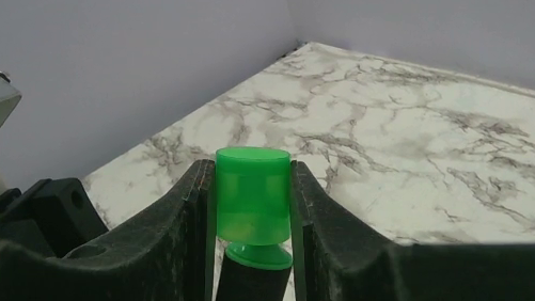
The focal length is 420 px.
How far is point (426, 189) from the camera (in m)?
0.434
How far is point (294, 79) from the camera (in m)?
0.705
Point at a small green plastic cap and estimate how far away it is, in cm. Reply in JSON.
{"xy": [252, 174], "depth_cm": 13.3}
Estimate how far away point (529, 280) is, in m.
0.032
